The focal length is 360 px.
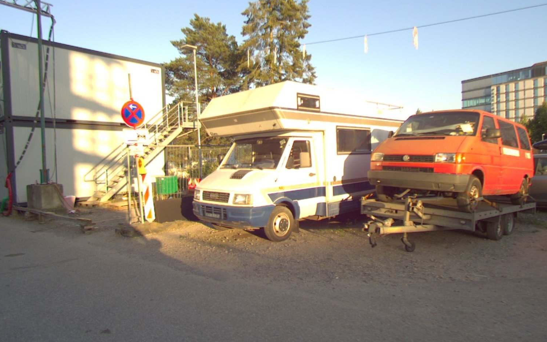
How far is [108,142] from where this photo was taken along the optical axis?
46.9 ft

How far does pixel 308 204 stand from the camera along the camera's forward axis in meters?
7.42

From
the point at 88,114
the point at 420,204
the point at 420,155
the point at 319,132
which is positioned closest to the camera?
the point at 420,155

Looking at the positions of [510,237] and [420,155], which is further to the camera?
[510,237]

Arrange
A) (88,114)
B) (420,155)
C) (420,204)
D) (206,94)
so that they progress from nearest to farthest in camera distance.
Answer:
(420,155)
(420,204)
(88,114)
(206,94)

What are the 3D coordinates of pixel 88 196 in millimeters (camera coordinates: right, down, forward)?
(-7003, 950, 13694)

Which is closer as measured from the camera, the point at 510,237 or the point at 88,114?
the point at 510,237

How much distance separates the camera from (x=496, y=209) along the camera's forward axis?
21.3 ft

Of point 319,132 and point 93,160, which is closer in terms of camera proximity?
point 319,132

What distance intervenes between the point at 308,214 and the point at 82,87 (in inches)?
420

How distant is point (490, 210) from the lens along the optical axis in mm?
6516

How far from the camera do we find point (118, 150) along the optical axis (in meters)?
14.6

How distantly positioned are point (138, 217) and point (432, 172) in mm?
7018

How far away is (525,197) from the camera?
8214 millimetres

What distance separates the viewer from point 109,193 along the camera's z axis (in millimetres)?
13363

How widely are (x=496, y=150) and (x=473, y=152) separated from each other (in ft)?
3.81

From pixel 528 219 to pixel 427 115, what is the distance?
3.71 metres

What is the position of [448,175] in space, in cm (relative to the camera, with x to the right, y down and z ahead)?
(282, 6, 590)

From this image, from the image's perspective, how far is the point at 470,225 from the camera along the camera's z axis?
5.80 m

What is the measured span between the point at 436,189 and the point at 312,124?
250cm

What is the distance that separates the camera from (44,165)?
41.2 feet

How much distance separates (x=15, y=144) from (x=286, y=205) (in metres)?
10.00

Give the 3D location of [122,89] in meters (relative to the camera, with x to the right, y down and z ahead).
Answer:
(-6.12, -3.22, 14.73)
